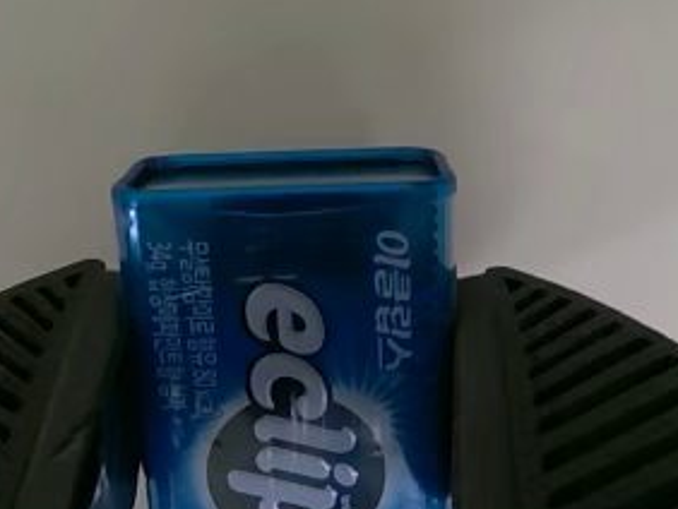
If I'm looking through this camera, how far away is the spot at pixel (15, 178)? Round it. Approximately 0.13 meters.
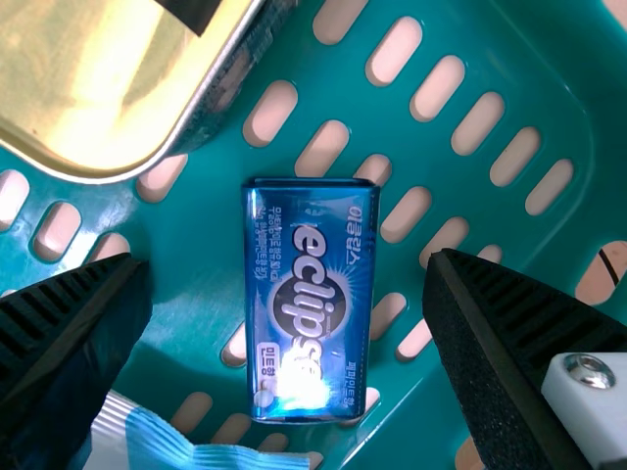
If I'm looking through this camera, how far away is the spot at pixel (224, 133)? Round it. Approximately 0.12 meters.
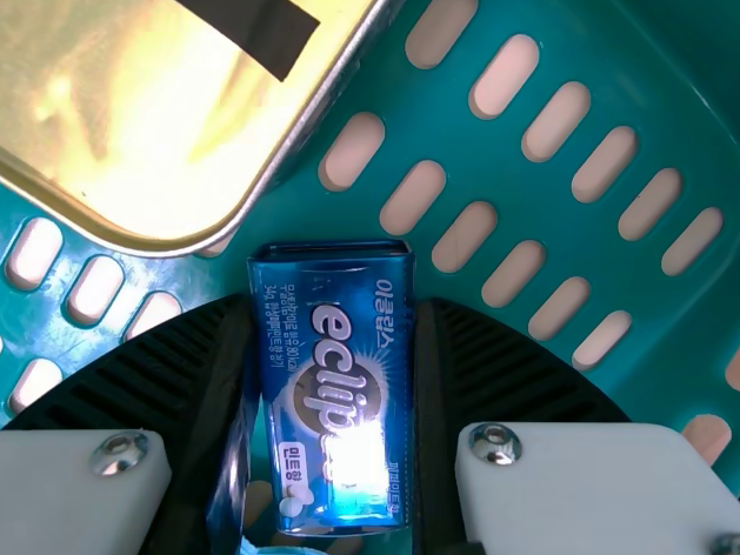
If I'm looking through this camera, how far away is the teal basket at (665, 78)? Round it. Approximately 0.11 meters.
